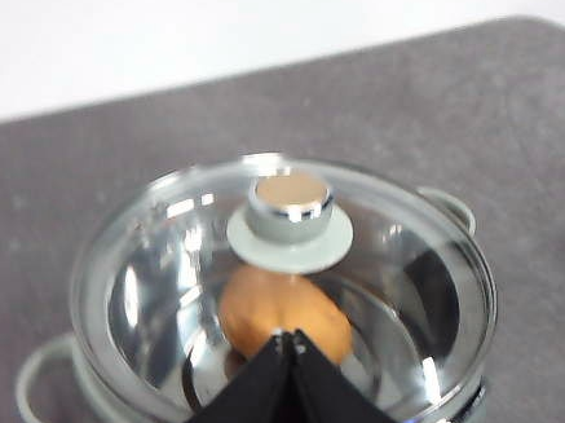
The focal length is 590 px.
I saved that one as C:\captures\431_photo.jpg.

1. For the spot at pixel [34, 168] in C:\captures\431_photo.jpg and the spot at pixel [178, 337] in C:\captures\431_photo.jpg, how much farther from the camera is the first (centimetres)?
around 25.6 centimetres
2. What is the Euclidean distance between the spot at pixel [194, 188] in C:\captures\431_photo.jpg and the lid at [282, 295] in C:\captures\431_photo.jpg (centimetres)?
around 10.2 centimetres
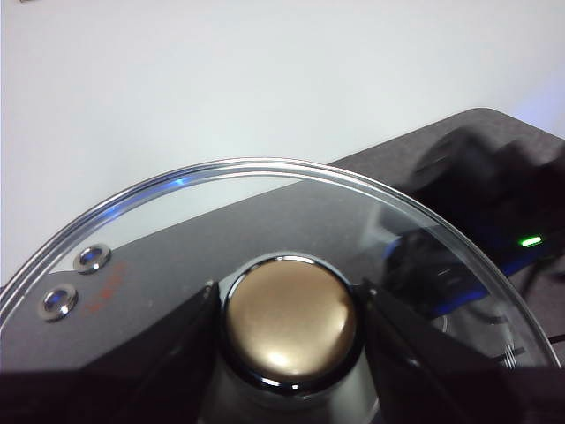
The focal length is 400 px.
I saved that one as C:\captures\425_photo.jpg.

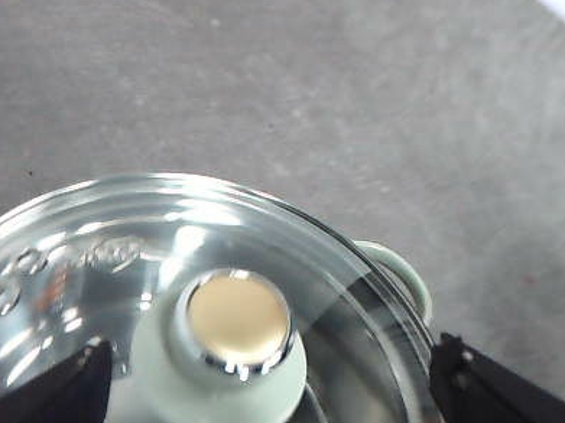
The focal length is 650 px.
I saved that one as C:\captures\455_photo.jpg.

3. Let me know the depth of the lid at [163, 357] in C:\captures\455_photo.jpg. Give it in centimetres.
around 24.8 centimetres
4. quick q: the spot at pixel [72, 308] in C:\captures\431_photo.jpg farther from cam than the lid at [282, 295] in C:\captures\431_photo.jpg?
no
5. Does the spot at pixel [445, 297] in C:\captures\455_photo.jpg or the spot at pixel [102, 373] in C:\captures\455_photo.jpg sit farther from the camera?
the spot at pixel [445, 297] in C:\captures\455_photo.jpg
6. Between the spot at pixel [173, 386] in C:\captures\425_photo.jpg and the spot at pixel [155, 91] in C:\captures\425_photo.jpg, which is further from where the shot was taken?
the spot at pixel [155, 91] in C:\captures\425_photo.jpg
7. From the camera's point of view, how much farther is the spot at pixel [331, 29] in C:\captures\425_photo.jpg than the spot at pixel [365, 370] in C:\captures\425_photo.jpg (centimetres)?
around 69.7 centimetres
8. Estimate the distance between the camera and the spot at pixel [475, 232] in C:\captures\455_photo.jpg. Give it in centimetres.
around 60.6 centimetres
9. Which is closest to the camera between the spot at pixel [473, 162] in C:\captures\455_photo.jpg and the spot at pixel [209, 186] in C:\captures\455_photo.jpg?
the spot at pixel [209, 186] in C:\captures\455_photo.jpg
